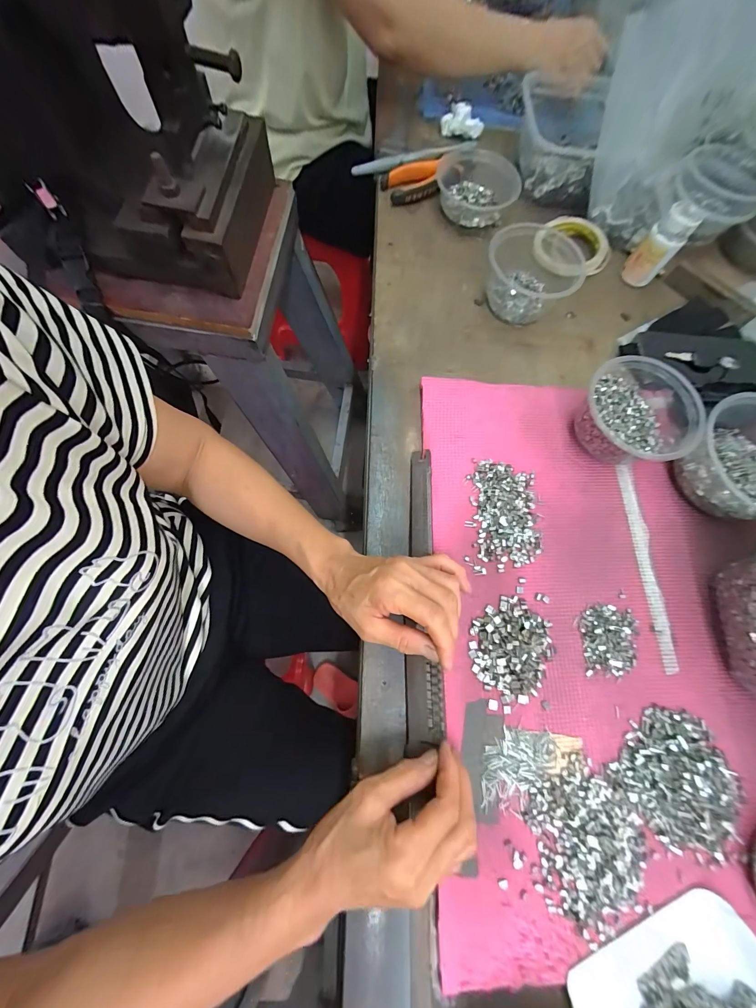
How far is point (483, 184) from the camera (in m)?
0.470
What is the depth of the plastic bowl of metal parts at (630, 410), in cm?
36.8
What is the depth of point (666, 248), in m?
0.428
